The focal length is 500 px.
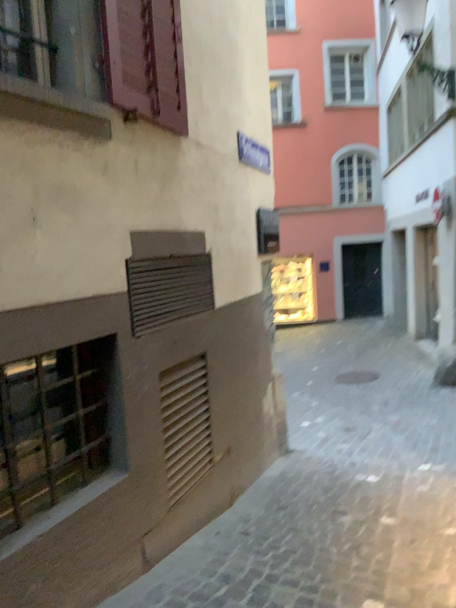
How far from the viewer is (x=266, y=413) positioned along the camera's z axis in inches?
165

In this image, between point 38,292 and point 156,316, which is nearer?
point 38,292

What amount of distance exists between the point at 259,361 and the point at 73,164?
2.37 m

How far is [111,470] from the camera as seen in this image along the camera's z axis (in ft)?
7.82

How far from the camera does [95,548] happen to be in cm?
217

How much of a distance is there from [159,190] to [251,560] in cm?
198

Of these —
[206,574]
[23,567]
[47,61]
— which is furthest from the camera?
[206,574]

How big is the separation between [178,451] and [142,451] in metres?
0.38

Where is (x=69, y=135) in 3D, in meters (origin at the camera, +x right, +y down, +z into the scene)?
(-0.65, -0.67, 2.08)

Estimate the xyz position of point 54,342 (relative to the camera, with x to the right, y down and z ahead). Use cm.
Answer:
(-69, 18, 201)

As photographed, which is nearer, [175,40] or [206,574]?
[206,574]

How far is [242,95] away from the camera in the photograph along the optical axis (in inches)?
153

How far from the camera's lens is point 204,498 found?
3.04 metres

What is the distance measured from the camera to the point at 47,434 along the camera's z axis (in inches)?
83.6

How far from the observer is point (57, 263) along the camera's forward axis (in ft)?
6.61

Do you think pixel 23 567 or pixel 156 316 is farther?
pixel 156 316

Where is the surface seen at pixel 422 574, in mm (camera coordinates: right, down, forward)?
(975, 1382, 2512)

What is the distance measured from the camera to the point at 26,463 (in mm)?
2117

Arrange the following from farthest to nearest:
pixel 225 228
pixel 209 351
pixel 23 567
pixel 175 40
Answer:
1. pixel 225 228
2. pixel 209 351
3. pixel 175 40
4. pixel 23 567

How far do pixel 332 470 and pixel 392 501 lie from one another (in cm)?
68

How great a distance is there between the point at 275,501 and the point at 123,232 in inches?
83.3

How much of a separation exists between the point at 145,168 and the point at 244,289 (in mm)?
1498

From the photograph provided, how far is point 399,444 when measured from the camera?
4676 mm
